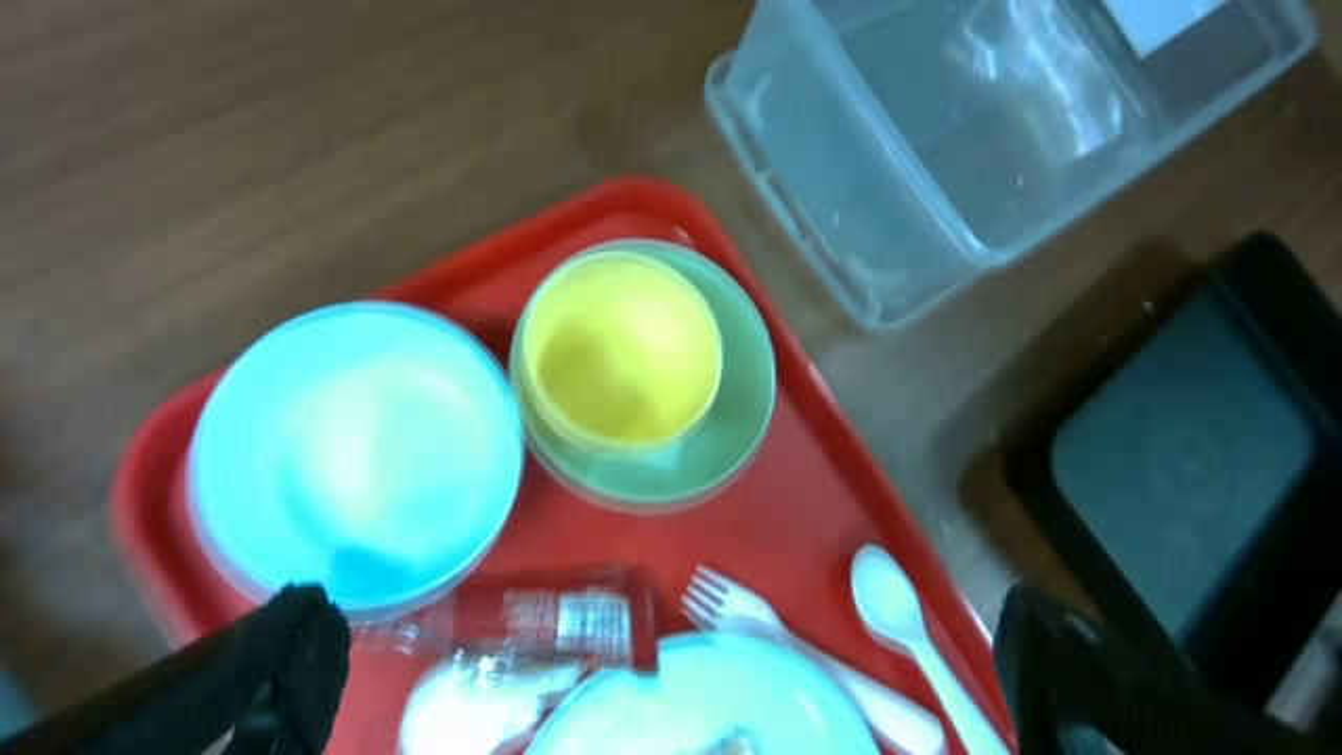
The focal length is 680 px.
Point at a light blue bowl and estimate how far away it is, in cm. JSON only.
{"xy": [357, 454], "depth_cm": 28.1}
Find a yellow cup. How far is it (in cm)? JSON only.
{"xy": [619, 351], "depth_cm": 31.7}
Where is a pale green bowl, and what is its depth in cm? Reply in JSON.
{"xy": [724, 454], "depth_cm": 30.3}
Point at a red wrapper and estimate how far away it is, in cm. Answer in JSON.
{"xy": [556, 617], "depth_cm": 28.2}
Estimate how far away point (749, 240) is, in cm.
38.2
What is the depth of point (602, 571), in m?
0.32
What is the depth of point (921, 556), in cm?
35.5
